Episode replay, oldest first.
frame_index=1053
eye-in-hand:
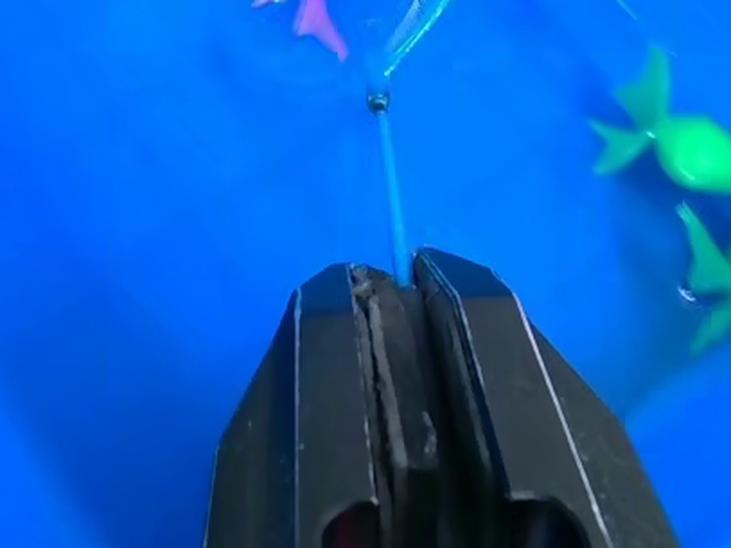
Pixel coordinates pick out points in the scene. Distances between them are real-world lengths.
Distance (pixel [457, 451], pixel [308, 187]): 115 mm
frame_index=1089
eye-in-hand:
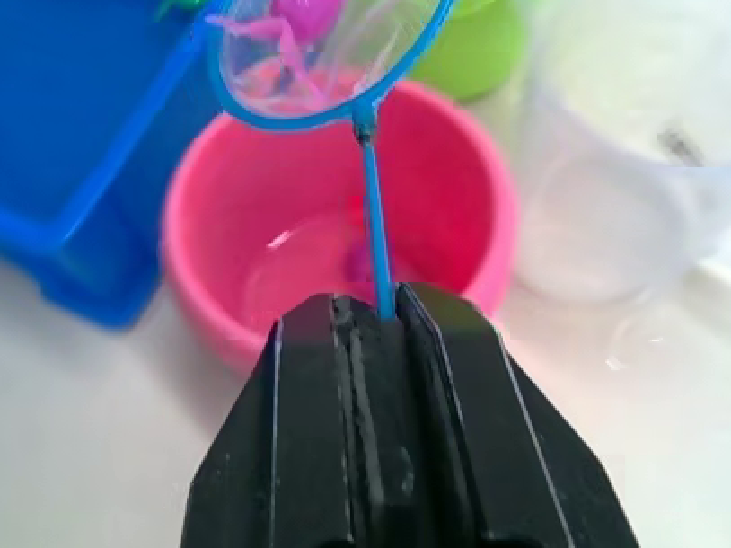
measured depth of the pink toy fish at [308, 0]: 181 mm
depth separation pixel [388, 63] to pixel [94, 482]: 99 mm
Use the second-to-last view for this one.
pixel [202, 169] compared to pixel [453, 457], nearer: Pixel [453, 457]
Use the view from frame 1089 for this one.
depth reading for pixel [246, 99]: 177 mm
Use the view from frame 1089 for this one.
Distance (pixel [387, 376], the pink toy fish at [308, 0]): 138 mm
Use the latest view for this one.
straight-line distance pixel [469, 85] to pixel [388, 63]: 168 mm
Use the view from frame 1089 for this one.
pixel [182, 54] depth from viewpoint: 257 mm
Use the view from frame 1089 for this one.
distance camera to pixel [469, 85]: 328 mm
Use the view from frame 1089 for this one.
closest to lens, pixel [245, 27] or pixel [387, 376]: Pixel [387, 376]
